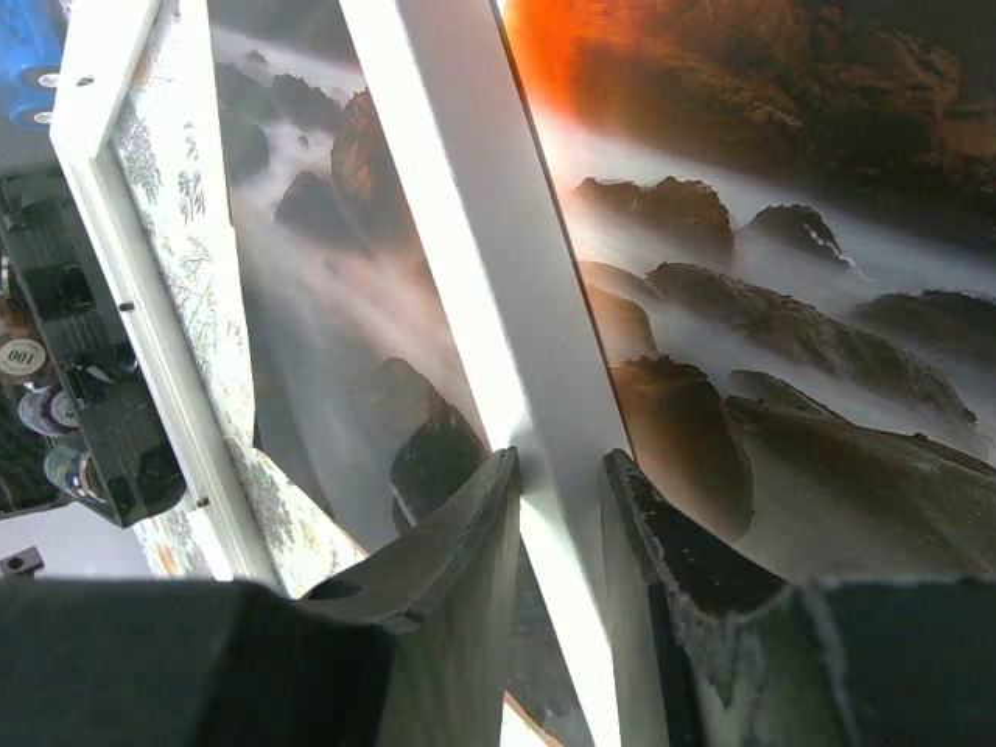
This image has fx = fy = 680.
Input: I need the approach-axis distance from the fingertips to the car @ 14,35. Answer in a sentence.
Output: In the pointing direction, the distance still to close between the jaws and the car @ 14,35 is 0.295 metres.
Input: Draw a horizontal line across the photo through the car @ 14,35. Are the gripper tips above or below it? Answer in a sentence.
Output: The gripper tips appear below the car @ 14,35 in the photo.
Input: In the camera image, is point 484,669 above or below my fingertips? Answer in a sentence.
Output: Point 484,669 appears below the fingertips in the camera image.
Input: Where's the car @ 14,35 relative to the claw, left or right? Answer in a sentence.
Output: To reach the car @ 14,35, the hand has to go left.
